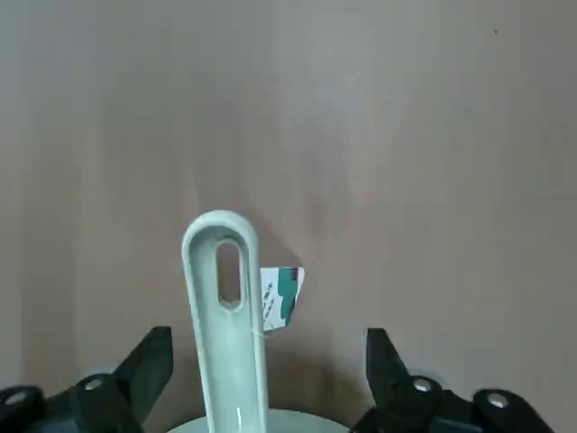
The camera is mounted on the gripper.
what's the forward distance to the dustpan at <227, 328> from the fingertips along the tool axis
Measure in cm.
2.5 cm
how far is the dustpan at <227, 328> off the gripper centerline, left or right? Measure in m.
Left 0.025 m
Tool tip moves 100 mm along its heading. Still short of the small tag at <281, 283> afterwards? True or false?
False
